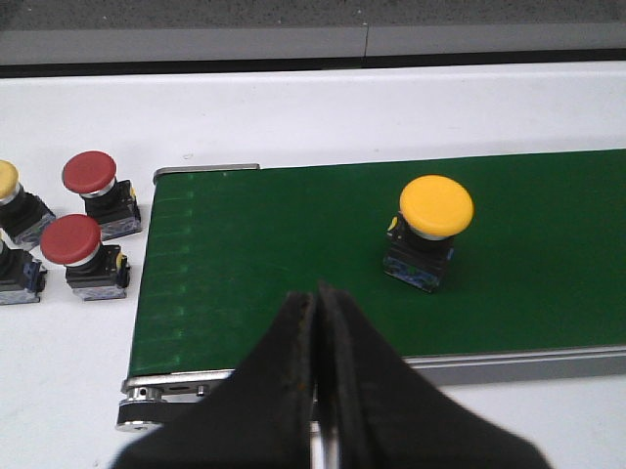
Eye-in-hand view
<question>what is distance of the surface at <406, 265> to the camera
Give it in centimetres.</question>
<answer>29.3 centimeters</answer>
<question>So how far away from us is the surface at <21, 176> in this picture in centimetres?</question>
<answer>44.1 centimeters</answer>
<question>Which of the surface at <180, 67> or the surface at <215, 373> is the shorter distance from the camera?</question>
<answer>the surface at <215, 373></answer>
